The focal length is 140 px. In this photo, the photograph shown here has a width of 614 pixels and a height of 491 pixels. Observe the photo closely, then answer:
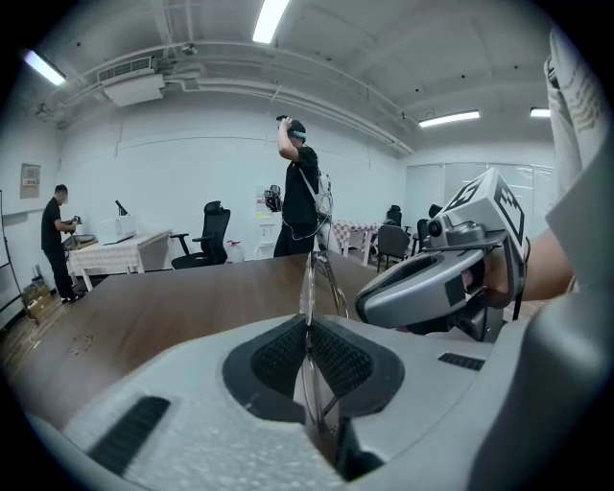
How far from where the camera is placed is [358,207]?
3.167m

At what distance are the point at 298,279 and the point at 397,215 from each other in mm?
3951

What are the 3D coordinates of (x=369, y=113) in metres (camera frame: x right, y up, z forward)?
(1.439, 2.981, 2.539)

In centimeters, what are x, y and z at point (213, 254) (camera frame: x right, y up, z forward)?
(-97.0, -12.5, 134.8)

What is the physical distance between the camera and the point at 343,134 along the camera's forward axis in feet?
8.825

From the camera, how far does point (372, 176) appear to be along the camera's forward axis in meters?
3.229

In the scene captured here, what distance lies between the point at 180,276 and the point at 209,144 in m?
2.285

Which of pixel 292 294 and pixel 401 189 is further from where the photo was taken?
pixel 401 189

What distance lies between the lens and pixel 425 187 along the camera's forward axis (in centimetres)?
308.4

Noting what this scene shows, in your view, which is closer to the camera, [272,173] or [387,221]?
[272,173]

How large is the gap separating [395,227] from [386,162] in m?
2.903

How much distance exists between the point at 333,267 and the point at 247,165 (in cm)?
220.9

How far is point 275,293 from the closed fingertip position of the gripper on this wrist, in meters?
0.345

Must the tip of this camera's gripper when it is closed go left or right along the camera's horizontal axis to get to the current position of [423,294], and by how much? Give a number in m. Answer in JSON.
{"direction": "right", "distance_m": 0.073}

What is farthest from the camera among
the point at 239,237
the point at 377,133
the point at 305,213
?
the point at 377,133

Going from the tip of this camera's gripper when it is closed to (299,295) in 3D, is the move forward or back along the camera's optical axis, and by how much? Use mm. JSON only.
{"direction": "forward", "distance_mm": 313}

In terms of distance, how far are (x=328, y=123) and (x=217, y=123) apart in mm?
2105

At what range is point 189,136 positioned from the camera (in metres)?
1.540

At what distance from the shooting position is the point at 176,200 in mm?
1673

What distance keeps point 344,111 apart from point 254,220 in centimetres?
244.6

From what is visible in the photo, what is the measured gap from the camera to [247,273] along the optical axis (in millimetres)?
537

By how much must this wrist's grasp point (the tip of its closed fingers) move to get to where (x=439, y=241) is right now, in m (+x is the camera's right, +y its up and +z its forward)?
(0.132, 0.055, 0.012)

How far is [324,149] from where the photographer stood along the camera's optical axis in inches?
100.84

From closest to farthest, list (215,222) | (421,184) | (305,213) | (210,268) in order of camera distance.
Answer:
(210,268) < (305,213) < (215,222) < (421,184)

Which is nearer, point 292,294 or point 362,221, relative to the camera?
point 292,294

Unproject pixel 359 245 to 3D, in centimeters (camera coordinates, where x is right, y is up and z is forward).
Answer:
(93.2, -6.2, 252.7)

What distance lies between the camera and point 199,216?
1874 millimetres
